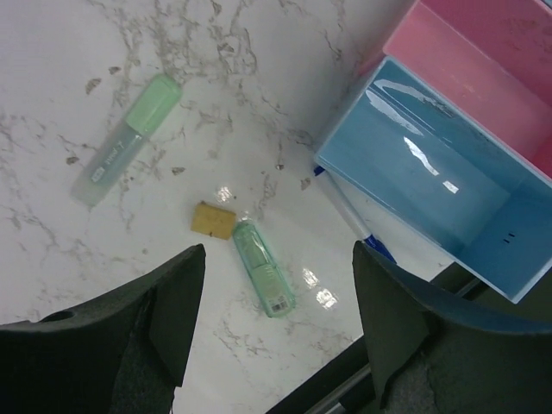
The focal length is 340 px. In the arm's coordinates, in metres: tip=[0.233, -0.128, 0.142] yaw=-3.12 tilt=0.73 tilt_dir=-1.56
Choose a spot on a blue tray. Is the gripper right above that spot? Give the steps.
Blue tray: at (401, 144)
Where the gripper would land: (277, 207)
Gap right in the picture ≈ 0.101 m
Gap up in the picture ≈ 0.052 m
Picture right, in the arm's axes = (cos(yaw), sin(yaw)) = (cos(-3.12), sin(-3.12)) = (-1.000, -0.022)
Picture up, in the arm's axes = (-sin(yaw), cos(yaw)) = (0.022, -1.000)
Move = gap right · picture right + gap up · picture up = 0.101 · (-1.000, -0.022) + 0.052 · (0.022, -1.000) = (-0.100, -0.054) m
Target = tip + move = (0.233, -0.128) + (-0.100, -0.054) = (0.133, -0.182) m
Distance to move = √((-0.100)² + (-0.054)²) = 0.114 m
Lined up (within 0.02 m)? 0.114 ≥ 0.02, so no
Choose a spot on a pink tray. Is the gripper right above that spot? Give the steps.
Pink tray: at (481, 52)
Where the gripper would land: (277, 207)
Gap right in the picture ≈ 0.161 m
Gap up in the picture ≈ 0.123 m
Picture right, in the arm's axes = (cos(yaw), sin(yaw)) = (cos(-3.12), sin(-3.12)) = (-1.000, -0.022)
Picture up, in the arm's axes = (-sin(yaw), cos(yaw)) = (0.022, -1.000)
Move = gap right · picture right + gap up · picture up = 0.161 · (-1.000, -0.022) + 0.123 · (0.022, -1.000) = (-0.158, -0.127) m
Target = tip + move = (0.233, -0.128) + (-0.158, -0.127) = (0.075, -0.255) m
Distance to move = √((-0.158)² + (-0.127)²) = 0.203 m
Lined up (within 0.02 m)? 0.203 ≥ 0.02, so no
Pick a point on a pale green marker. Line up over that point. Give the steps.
Pale green marker: at (148, 112)
Where the gripper would land: (277, 207)
Gap right in the picture ≈ -0.095 m
Gap up in the picture ≈ 0.075 m
Picture right, in the arm's axes = (cos(yaw), sin(yaw)) = (cos(-3.12), sin(-3.12)) = (-1.000, -0.022)
Picture up, in the arm's axes = (-sin(yaw), cos(yaw)) = (0.022, -1.000)
Move = gap right · picture right + gap up · picture up = -0.095 · (-1.000, -0.022) + 0.075 · (0.022, -1.000) = (0.097, -0.073) m
Target = tip + move = (0.233, -0.128) + (0.097, -0.073) = (0.330, -0.201) m
Distance to move = √(0.097² + (-0.073)²) = 0.121 m
Lined up to begin with (within 0.02 m)? 0.121 ≥ 0.02, so no
